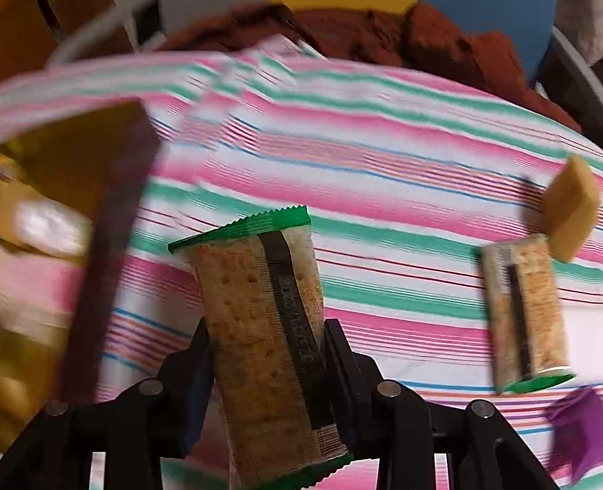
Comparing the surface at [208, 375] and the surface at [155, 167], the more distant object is the surface at [155, 167].
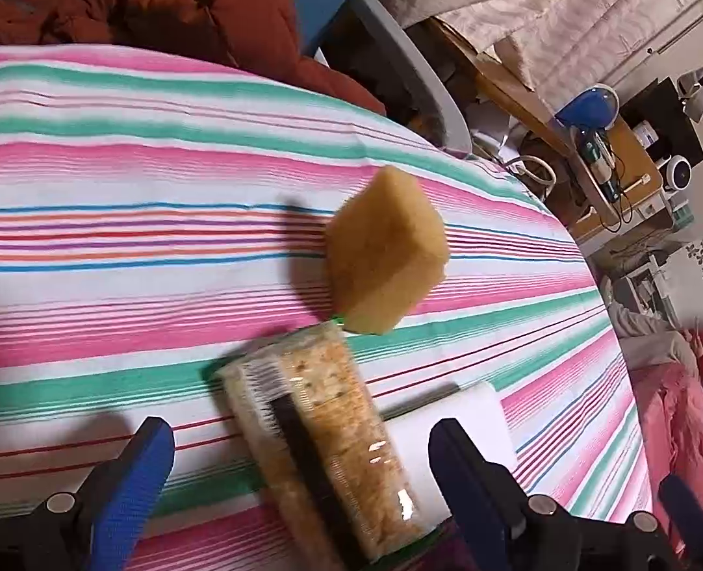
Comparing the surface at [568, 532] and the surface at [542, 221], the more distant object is the surface at [542, 221].
